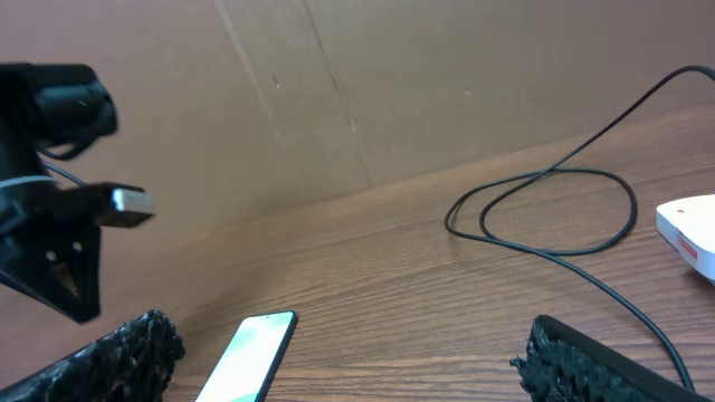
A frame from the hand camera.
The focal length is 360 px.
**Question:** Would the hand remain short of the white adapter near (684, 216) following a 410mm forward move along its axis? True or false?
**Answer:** false

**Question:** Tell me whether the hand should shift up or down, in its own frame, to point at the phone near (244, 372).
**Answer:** down

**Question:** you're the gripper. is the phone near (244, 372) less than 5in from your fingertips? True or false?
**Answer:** false

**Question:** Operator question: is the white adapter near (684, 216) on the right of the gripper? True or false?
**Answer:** true

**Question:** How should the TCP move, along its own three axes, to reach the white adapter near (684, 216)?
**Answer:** 272mm to the right / 65mm down / 195mm forward

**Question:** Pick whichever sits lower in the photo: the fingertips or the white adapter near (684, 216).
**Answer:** the fingertips

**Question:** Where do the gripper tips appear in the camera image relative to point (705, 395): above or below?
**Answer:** above

